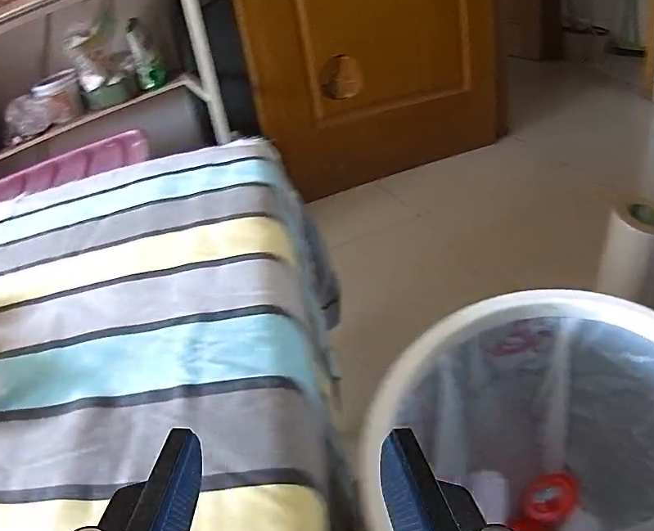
Q: Is pixel (100, 114) set back farther from the camera than pixel (183, 127)?
A: No
B: Yes
A: A
Q: Say the depth of pixel (366, 323).
A: 164.0 cm
B: 269.8 cm
C: 99.7 cm
A: C
Q: Pixel (325, 220) — depth?
A: 71.9 cm
B: 131.9 cm
C: 443.6 cm
D: 241.9 cm
A: B
